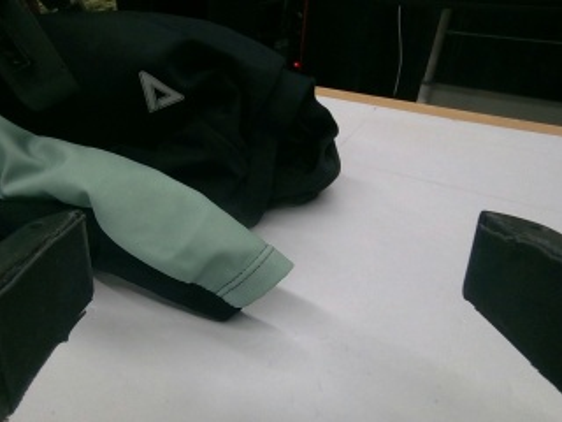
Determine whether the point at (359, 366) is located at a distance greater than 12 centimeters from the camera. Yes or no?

Yes

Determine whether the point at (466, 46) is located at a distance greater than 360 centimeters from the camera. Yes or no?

No

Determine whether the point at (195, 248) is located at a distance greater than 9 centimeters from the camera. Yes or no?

Yes

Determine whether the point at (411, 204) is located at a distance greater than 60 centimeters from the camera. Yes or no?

No

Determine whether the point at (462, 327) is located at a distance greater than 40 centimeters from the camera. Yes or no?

No

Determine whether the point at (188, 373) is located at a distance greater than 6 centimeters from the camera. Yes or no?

Yes

